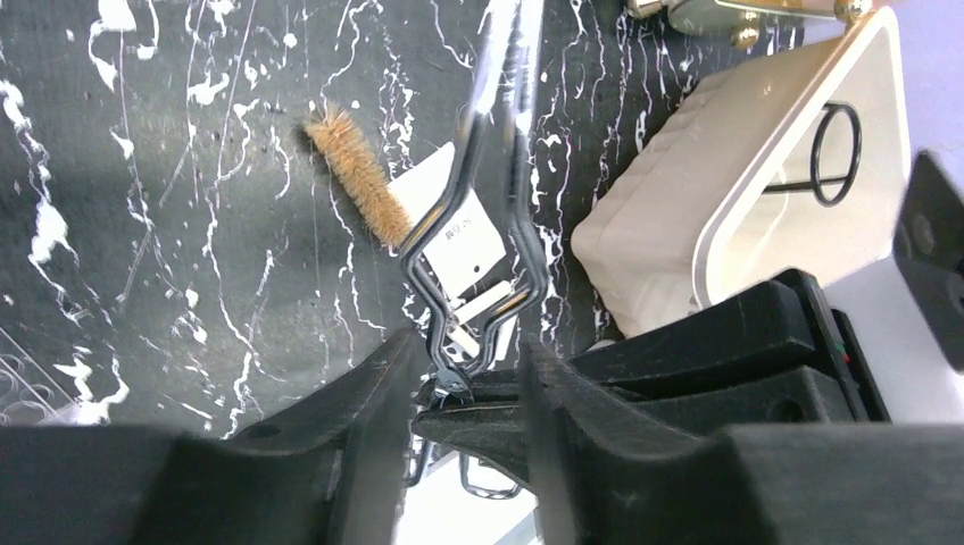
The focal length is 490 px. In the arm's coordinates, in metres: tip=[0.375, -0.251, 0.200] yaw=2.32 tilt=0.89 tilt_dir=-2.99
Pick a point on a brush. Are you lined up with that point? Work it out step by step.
Brush: pixel (332, 131)
Going straight down, the gripper lands at: (296, 261)
Error right in the image ≈ 0.018 m
Error up in the image ≈ 0.076 m
Image right, in the arm's axes = (cos(yaw), sin(yaw)) = (cos(2.32), sin(2.32)) = (-0.681, 0.732)
Image up, in the arm's axes = (-sin(yaw), cos(yaw)) = (-0.732, -0.681)
Move = error right · image right + error up · image up = 0.018 · (-0.681, 0.732) + 0.076 · (-0.732, -0.681) = (-0.068, -0.039) m
New position = tip + move = (0.375, -0.251) + (-0.068, -0.039) = (0.307, -0.290) m
Distance to move = √((-0.068)² + (-0.039)²) = 0.078 m
Lined up (within 0.02 m)? 0.078 ≥ 0.02, so no
